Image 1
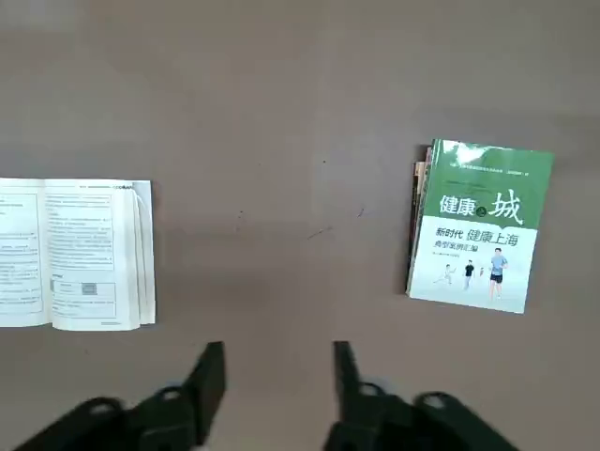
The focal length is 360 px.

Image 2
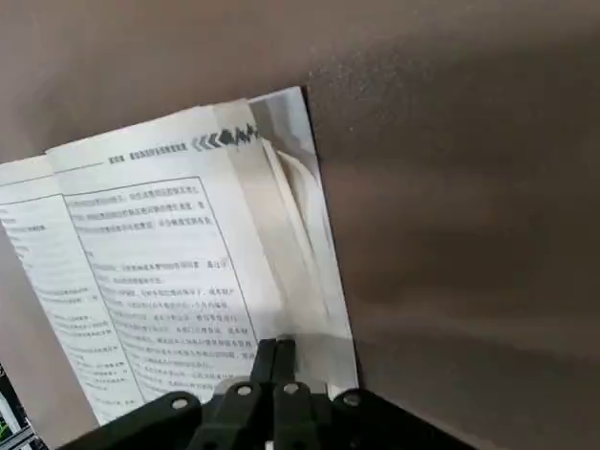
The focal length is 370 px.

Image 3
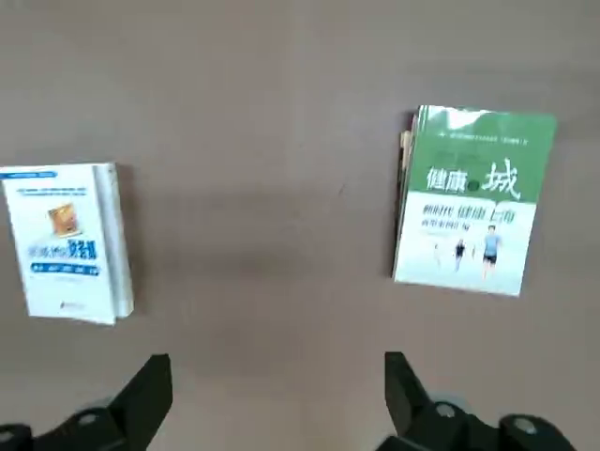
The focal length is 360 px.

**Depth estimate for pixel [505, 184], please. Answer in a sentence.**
Pixel [505, 184] lies at roughly 47.3 centimeters from the camera.

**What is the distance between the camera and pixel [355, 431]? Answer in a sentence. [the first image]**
Pixel [355, 431] is at a depth of 8.1 centimeters.

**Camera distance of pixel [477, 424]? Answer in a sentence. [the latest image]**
The range from the camera to pixel [477, 424] is 9.5 centimeters.

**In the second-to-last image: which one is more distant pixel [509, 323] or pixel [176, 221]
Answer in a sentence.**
Between pixel [176, 221] and pixel [509, 323], the one that lies farther from the camera is pixel [176, 221].

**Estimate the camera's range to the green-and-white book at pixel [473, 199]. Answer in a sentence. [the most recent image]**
The z-distance from the camera to the green-and-white book at pixel [473, 199] is 48.1 centimeters.

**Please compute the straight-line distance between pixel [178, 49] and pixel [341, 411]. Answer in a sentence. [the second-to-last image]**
The real-world distance between pixel [178, 49] and pixel [341, 411] is approximately 14.1 centimeters.

